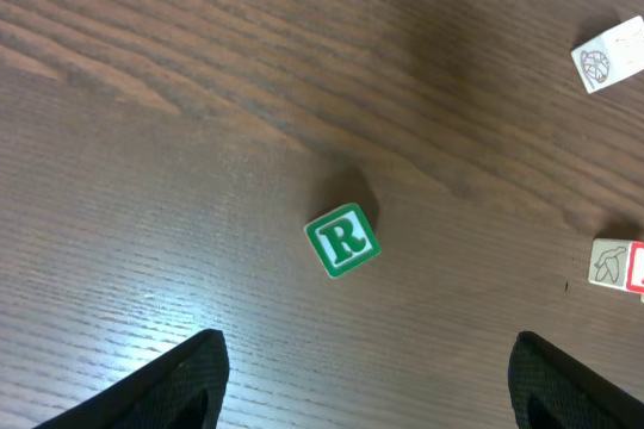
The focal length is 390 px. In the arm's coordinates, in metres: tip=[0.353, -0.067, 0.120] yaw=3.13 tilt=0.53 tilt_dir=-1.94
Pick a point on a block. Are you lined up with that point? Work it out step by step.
Block: at (340, 232)
Spot straight below the gripper: (318, 281)
Offset right in the image ~ 0.008 m
Offset up in the image ~ 0.028 m
Image right, in the arm's axes = (cos(yaw), sin(yaw)) = (cos(3.13), sin(3.13)) = (-1.000, 0.012)
Image up, in the arm's axes = (-sin(yaw), cos(yaw)) = (-0.012, -1.000)
Move = offset right * image right + offset up * image up = 0.008 * (-1.000, 0.012) + 0.028 * (-0.012, -1.000) = (-0.008, -0.028) m
Target = tip + move = (0.353, -0.067) + (-0.008, -0.028) = (0.345, -0.095) m
Length of the move = sqrt((-0.008)**2 + (-0.028)**2) = 0.029 m
Lined up (within 0.02 m)? 0.029 >= 0.02, so no
